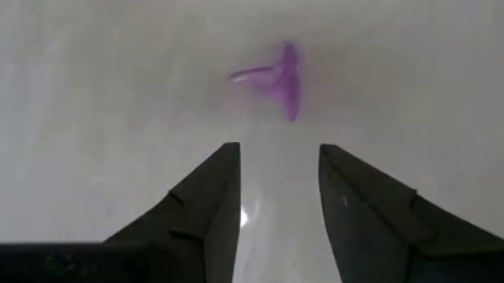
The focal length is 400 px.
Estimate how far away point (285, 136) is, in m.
0.13
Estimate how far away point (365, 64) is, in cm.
12.4
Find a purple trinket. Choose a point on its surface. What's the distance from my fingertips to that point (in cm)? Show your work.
Where the fingertips would meet: pixel (282, 161), depth ≈ 11.0 cm
Purple trinket: pixel (279, 80), depth ≈ 12.1 cm
Forward = object depth - fingertip depth = 12.1 - 11.0 = 1.1 cm
Right of the fingertips ≈ 0.0 cm
Down from the fingertips ≈ -2.3 cm
Distance = √(forward² + right² + down²) = √(1.1² + 0.0² + (-2.3)²) = 2.5 cm
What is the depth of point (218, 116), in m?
0.12
